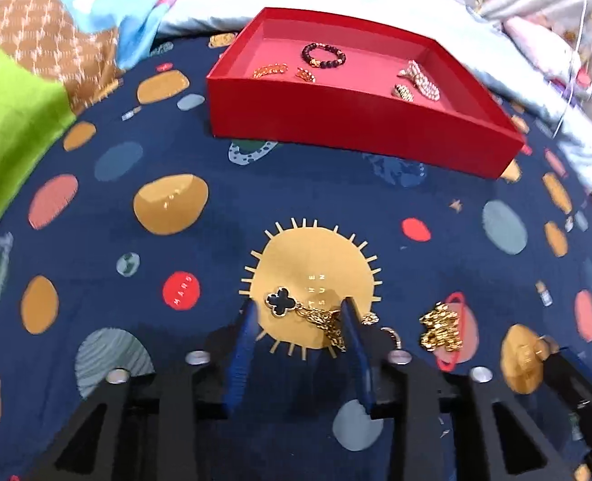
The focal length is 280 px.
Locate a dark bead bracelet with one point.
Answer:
(324, 55)

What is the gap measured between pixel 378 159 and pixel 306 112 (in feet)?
0.204

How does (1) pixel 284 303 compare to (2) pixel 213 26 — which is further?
(2) pixel 213 26

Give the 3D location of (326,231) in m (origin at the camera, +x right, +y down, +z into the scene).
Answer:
(0.016, -0.004, 0.142)

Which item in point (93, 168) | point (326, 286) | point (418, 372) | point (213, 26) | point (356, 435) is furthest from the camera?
point (213, 26)

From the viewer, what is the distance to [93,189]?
0.498 feet

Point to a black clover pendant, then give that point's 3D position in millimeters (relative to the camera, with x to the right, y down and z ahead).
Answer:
[281, 302], at (-7, 29, 130)

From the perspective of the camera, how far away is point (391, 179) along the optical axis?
7.02 inches

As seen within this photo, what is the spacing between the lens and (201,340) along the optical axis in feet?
0.382

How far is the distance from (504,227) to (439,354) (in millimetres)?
120

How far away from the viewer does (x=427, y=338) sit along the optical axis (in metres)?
0.125

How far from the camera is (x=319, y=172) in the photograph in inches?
6.91

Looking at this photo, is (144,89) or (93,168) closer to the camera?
(93,168)

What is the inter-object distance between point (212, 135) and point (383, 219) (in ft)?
0.435

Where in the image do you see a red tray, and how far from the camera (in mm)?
(342, 129), 172 mm

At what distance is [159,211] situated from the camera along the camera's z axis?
148 mm

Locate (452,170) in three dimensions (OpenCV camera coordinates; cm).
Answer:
(12.5, -5.5, 19.2)

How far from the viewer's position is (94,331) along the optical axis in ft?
0.356

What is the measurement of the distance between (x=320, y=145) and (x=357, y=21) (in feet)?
0.795

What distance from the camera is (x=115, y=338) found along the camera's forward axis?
0.109 m
